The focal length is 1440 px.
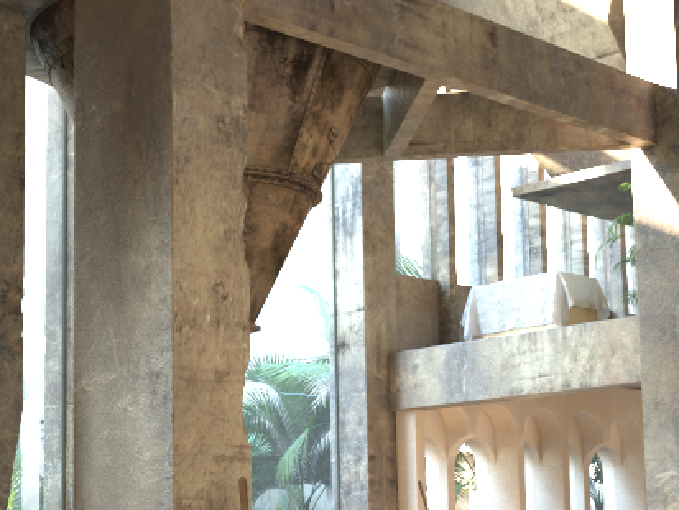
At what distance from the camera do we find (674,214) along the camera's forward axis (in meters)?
14.6

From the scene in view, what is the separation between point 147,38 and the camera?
9.59 m

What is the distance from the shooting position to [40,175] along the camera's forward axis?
51.2 m

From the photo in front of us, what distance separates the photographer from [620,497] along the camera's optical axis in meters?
20.9

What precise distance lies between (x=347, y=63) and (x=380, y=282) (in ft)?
17.7

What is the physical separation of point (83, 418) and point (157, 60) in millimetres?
2392

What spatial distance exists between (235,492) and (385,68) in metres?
6.33

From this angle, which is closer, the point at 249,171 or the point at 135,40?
the point at 135,40

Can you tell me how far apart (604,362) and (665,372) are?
3.67ft

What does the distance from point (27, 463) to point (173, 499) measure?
125ft

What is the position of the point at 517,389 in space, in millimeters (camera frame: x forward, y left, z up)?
(16243, -2014, -1520)

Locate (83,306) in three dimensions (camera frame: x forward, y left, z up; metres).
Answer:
(9.76, 1.71, -0.35)

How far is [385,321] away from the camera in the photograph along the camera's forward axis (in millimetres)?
17863

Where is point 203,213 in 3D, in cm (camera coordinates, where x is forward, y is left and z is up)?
(934, 87, 26)

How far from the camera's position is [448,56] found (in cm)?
1268

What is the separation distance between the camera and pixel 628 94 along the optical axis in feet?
47.9

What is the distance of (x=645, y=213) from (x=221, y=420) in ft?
23.1

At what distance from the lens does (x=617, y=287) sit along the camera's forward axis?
21424mm

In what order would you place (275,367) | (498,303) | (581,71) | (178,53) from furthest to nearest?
(275,367), (498,303), (581,71), (178,53)

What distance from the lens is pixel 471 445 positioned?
56795mm

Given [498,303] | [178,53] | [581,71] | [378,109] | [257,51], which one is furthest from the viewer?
[498,303]

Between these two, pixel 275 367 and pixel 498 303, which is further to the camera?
pixel 275 367

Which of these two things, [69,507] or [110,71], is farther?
[69,507]
